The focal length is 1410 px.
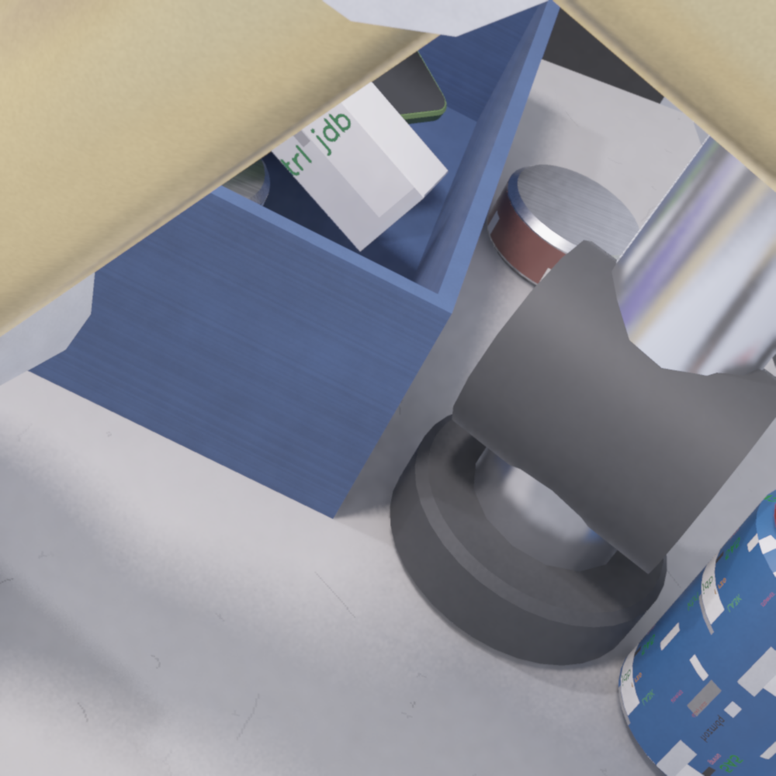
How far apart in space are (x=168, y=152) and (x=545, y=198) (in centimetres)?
51.4

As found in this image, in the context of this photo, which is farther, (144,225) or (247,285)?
(247,285)

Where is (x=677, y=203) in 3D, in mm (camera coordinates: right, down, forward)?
(107, -68, 519)

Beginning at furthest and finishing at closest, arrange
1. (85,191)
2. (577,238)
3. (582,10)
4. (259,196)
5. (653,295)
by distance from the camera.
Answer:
(577,238), (259,196), (653,295), (85,191), (582,10)

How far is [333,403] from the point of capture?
1.812ft

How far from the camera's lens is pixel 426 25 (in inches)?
8.51

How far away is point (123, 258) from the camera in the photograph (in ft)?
1.753

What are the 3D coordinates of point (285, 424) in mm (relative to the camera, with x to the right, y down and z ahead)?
(-41, 15, 565)

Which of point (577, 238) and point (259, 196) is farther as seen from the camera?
point (577, 238)

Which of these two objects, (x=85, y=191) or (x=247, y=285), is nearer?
(x=85, y=191)

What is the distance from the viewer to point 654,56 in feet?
0.832

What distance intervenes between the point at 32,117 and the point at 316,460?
0.300 metres

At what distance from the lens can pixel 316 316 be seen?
530 mm

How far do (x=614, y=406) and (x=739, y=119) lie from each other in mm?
258

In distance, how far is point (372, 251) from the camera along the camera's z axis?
73.4 cm

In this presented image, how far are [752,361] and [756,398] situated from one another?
0.015 meters

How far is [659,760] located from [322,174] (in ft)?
0.976

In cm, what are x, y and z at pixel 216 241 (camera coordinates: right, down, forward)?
(-6.4, -5.4, 52.0)

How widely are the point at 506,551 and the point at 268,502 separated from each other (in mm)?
100

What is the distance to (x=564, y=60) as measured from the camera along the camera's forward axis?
3.550ft

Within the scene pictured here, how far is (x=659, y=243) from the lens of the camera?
51.8cm

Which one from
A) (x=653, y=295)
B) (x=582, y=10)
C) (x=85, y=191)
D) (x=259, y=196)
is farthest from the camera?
(x=259, y=196)

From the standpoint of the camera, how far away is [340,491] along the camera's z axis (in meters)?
0.579
